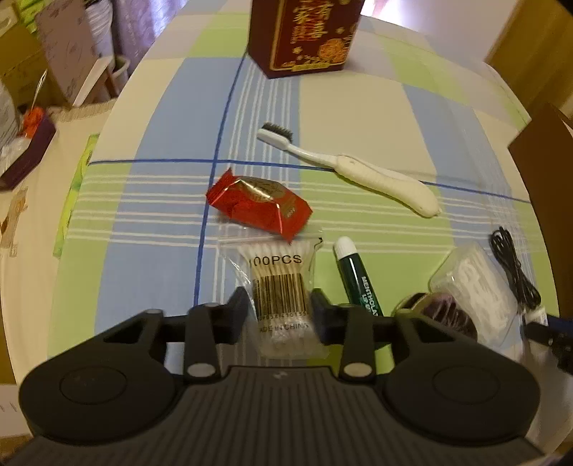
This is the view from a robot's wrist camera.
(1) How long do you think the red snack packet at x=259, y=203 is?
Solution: 0.071 metres
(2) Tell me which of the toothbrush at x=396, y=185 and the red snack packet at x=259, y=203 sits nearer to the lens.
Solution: the red snack packet
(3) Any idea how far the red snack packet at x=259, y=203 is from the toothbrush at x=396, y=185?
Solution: 0.125 metres
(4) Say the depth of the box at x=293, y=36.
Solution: 0.224 metres
